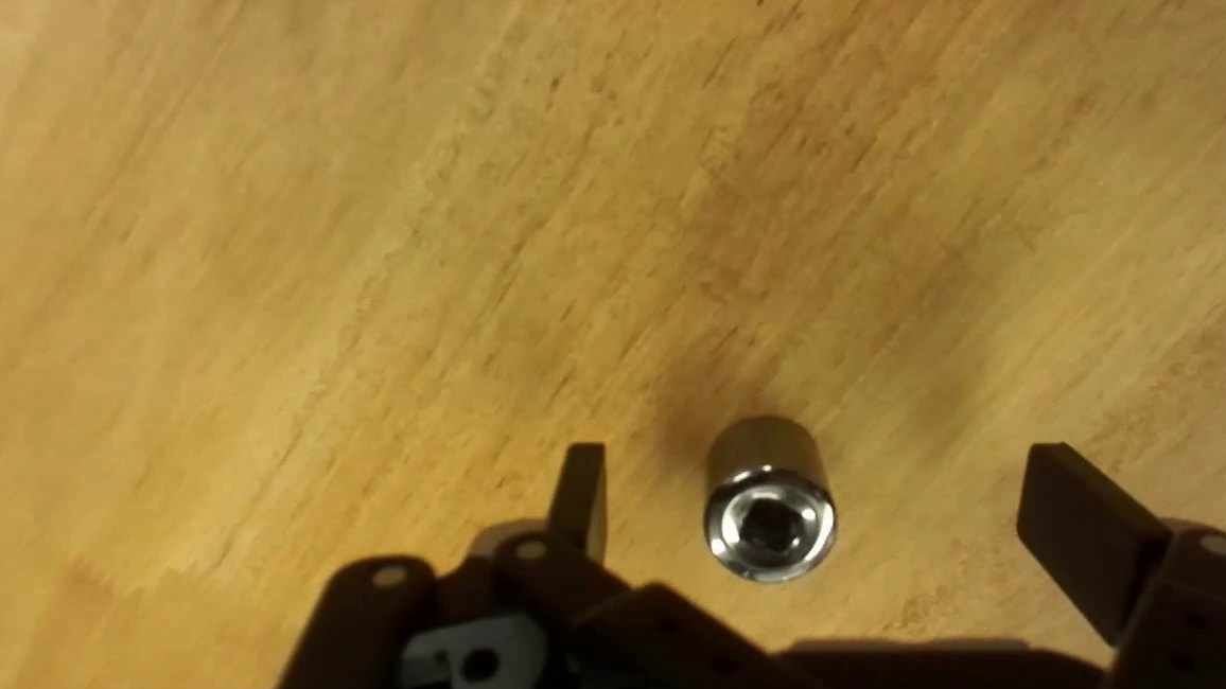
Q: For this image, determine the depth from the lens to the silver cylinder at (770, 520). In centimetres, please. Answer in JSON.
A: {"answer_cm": 15.7}
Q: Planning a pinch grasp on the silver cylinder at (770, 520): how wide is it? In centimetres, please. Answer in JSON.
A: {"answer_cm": 2.5}
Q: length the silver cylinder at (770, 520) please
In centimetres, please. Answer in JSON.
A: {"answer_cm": 3.6}
